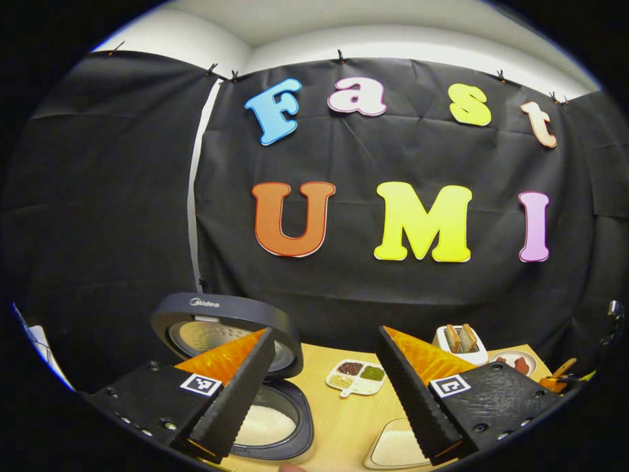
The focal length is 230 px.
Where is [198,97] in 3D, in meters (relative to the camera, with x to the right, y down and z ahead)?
(-0.553, -0.713, 0.711)

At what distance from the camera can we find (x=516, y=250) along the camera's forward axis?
0.510 metres

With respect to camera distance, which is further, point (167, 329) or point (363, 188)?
point (363, 188)

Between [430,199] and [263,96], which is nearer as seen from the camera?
[430,199]

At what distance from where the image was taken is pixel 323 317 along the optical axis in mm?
744

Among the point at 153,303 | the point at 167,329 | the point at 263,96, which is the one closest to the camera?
the point at 167,329

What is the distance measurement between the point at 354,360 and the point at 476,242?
59.6cm

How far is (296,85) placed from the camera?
0.730m

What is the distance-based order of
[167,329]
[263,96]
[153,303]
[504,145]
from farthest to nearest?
[263,96] → [153,303] → [504,145] → [167,329]

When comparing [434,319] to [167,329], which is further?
[434,319]

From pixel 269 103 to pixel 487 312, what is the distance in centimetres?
126.6

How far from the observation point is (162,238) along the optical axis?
70.1 centimetres

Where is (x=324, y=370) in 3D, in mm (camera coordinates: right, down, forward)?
(18, 445, 529)

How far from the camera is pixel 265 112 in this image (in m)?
0.776

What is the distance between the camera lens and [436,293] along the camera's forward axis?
64.2 centimetres

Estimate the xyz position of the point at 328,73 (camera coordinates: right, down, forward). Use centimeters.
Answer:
(3.6, -79.1, 69.7)

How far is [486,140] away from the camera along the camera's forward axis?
547mm

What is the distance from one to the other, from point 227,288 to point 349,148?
78.0 cm

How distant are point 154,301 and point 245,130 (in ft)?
2.853

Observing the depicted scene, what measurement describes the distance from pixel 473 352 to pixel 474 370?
0.496 m

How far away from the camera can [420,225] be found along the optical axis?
2.180 feet

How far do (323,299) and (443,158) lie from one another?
70.5 cm

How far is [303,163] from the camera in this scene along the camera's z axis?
76.4cm
